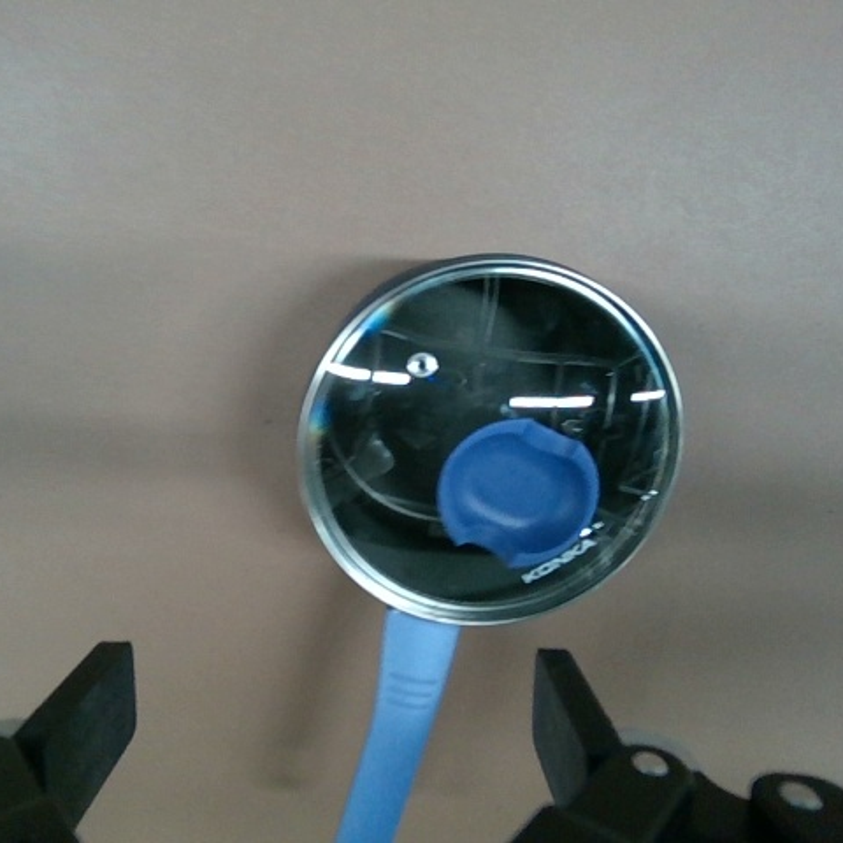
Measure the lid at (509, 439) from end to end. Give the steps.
Real span ≈ 17.2 cm
Edge pixels: (299, 439), (678, 439)
Span in the image = 678 - 299 = 379 px
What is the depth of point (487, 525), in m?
0.264
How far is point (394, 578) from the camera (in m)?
0.327
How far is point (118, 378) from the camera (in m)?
0.375
